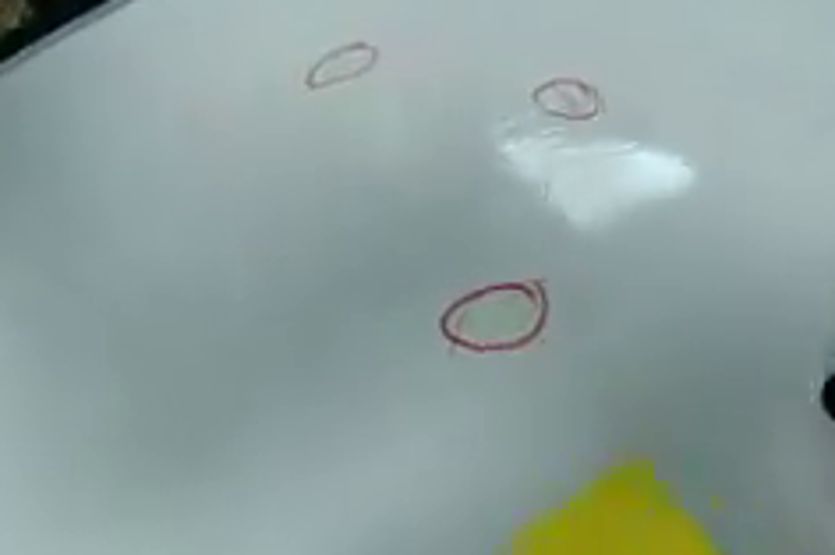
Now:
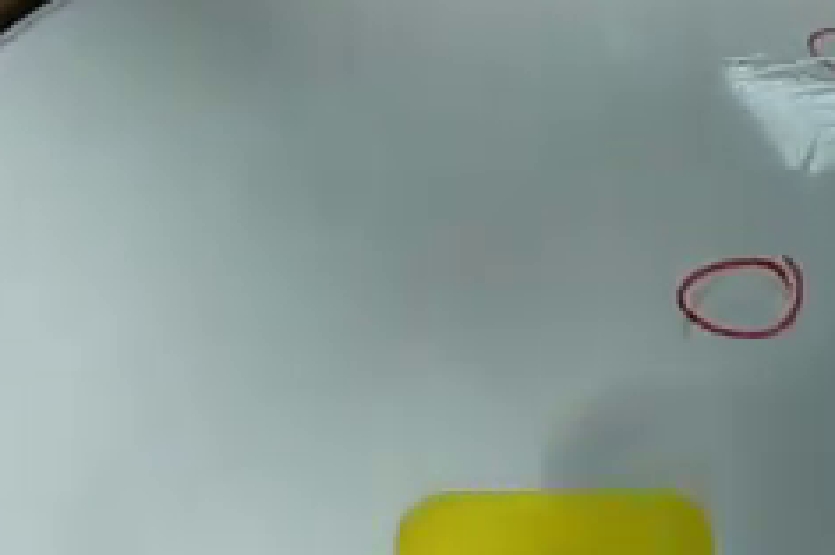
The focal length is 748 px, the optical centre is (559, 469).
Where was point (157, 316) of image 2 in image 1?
[6, 418]
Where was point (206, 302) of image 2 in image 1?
[47, 399]
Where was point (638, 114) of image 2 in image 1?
[391, 184]
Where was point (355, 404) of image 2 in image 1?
[181, 464]
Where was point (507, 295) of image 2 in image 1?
[296, 352]
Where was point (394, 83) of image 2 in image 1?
[185, 189]
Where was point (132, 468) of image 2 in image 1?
[1, 553]
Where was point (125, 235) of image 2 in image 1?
out of view
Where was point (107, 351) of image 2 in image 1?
out of view
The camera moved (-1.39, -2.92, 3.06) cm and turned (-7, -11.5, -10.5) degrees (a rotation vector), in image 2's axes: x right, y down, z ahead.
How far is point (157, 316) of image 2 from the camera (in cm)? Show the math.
In image 1: (6, 418)
Lens distortion: too large to triangulate
Depth by eye: about 21.8 cm
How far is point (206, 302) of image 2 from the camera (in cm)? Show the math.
In image 1: (47, 399)
Lens distortion: too large to triangulate
Depth by eye: about 21.8 cm
